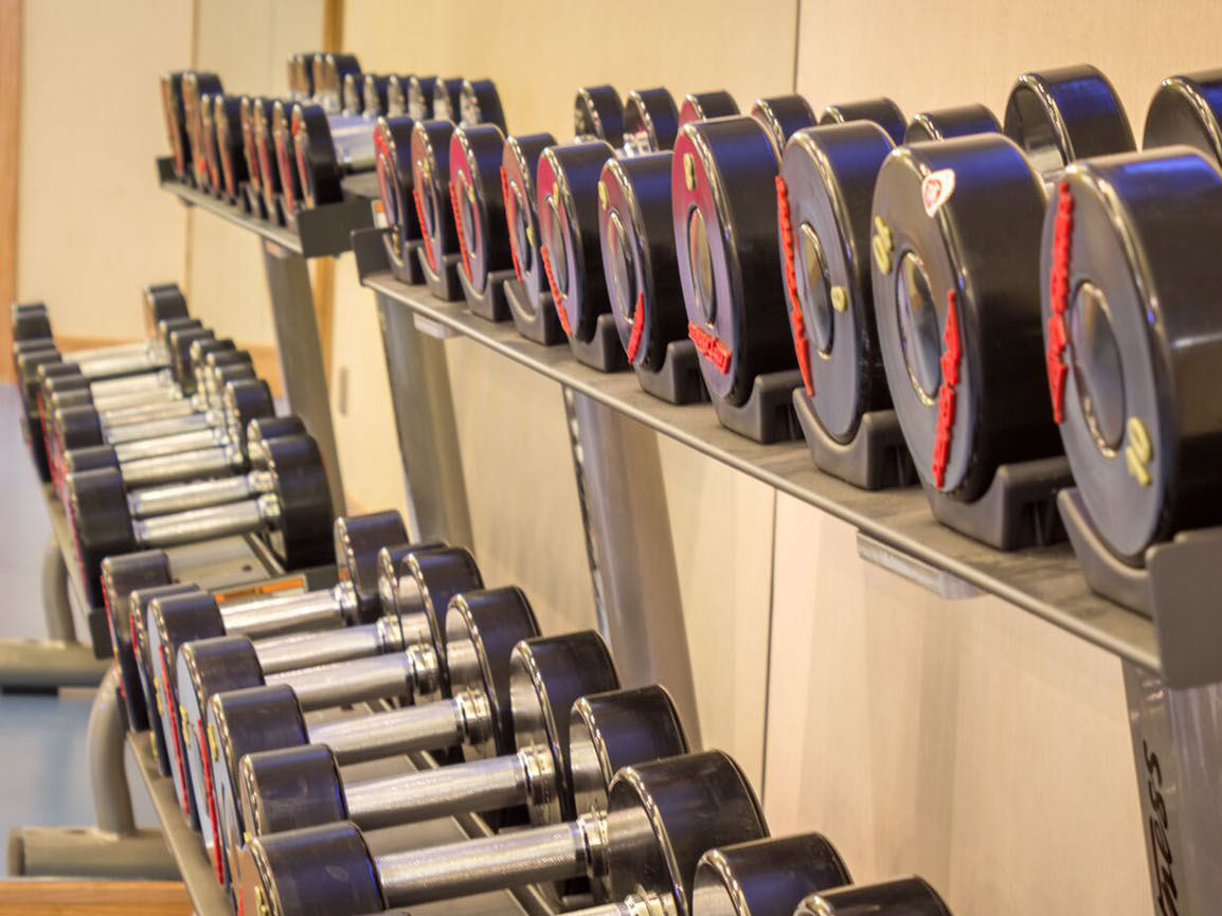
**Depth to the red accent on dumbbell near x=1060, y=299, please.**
94.6 cm

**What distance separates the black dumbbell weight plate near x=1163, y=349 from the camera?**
88.5 cm

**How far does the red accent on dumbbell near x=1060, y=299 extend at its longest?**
8.5 cm

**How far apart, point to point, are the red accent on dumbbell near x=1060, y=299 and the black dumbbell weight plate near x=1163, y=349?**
7.0 cm

